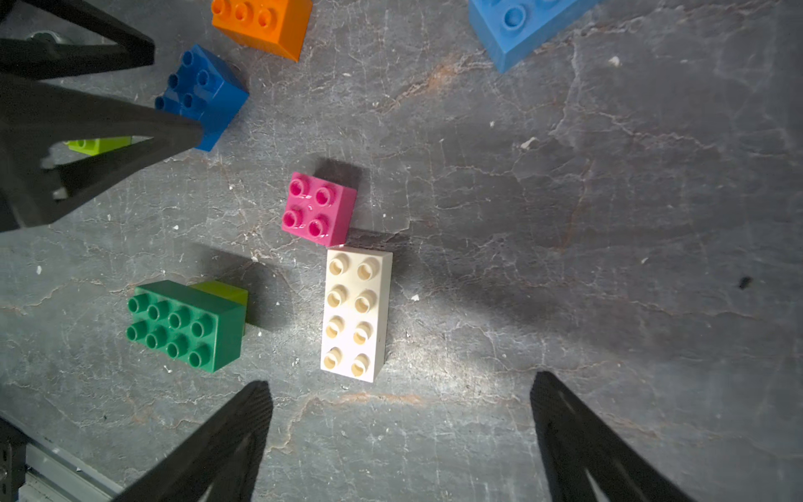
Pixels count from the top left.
Along the gripper's pointing direction, how far is the fingertip plane from the dark green brick @ (x=188, y=323)?
=> 0.061 m
The pink square brick @ (x=319, y=210) — how much sideways and how much up or down to line up?
=> 0.042 m left, 0.035 m up
how far ahead of the gripper tips is the pink square brick @ (x=319, y=210) along its axis
=> 0.081 m
I want to know the distance between the gripper fingertips and the orange brick @ (x=266, y=25).
=> 0.187 m
